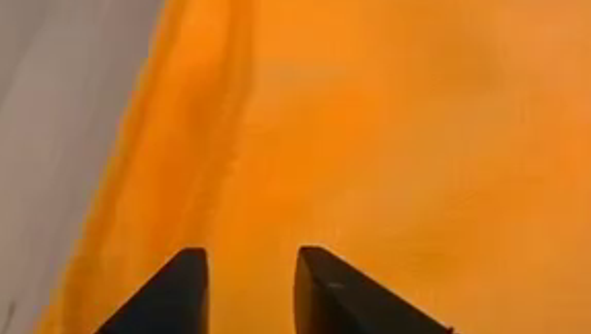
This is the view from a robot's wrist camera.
Q1. Tell me how far it is between the spot at pixel [229, 248] and the spot at pixel [421, 34]. In cm, please. A rough figure will do.
A1. 8 cm.

Q2. The spot at pixel [229, 248] is how far from the camera in cm? A rough figure will do.
A2. 15 cm.

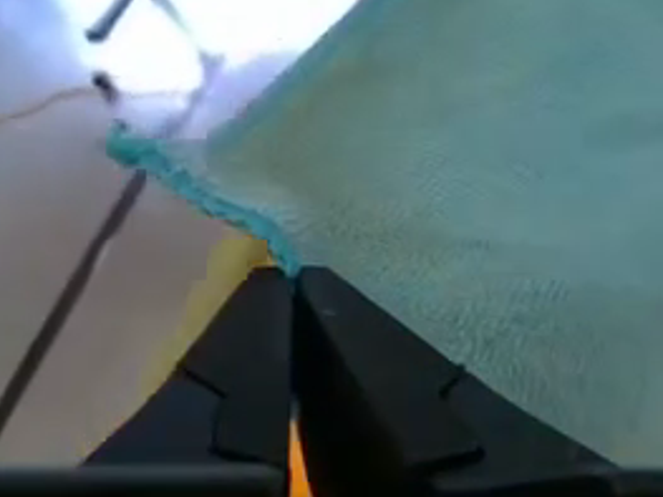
Q3. Tell me how far it is between the spot at pixel [21, 372] and the spot at pixel [245, 66]. In cm, please. A rough figure will do.
A3. 112 cm.

Q4. The spot at pixel [245, 66] is how far from the camera in cm? A rough figure will do.
A4. 249 cm.

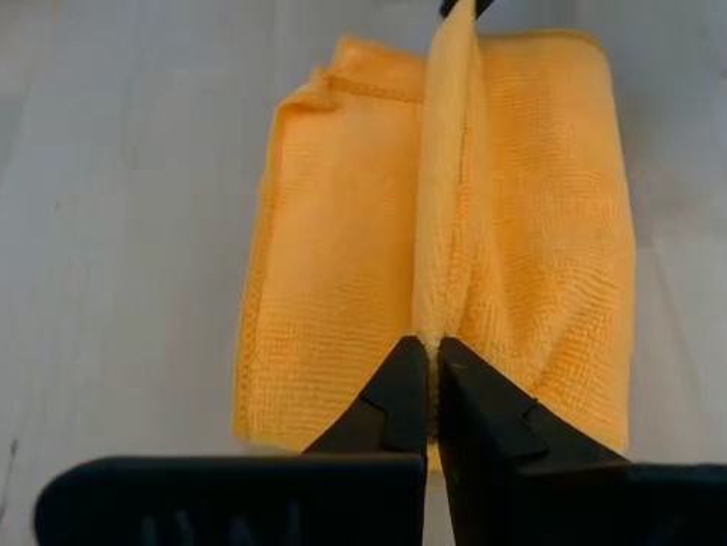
Q5. Tell me how far it is between the spot at pixel [43, 457] and the spot at pixel [150, 322]. In cm, please. A rough figure will do.
A5. 4 cm.

Q6. The spot at pixel [234, 78] is how far from the camera in cm? A rough figure will do.
A6. 20 cm.

